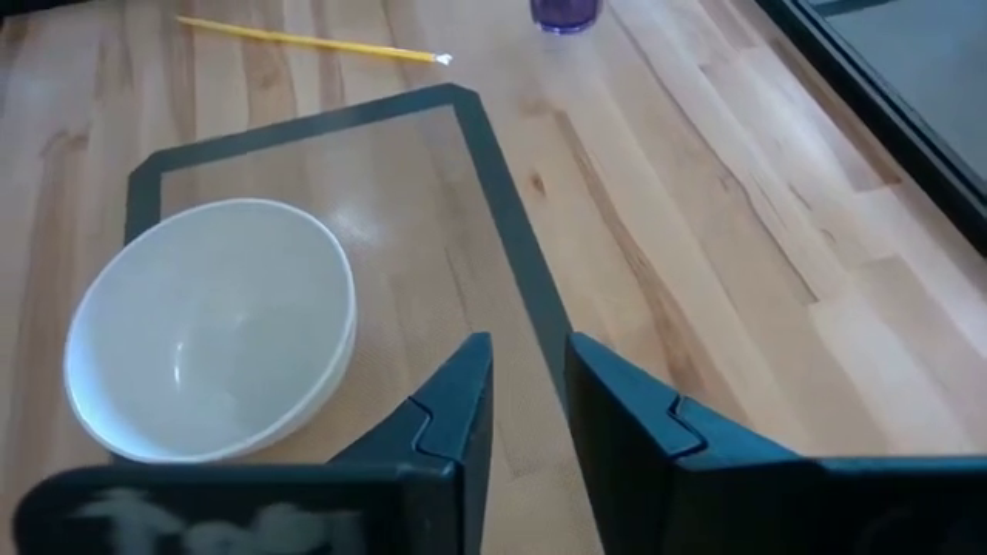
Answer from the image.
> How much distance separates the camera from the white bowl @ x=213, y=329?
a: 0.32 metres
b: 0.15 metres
a: 0.32 metres
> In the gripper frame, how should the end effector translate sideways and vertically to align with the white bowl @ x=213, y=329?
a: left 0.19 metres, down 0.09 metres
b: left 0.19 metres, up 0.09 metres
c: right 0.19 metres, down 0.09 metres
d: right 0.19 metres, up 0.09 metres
a: left 0.19 metres, down 0.09 metres
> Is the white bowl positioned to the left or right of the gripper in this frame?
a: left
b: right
a: left
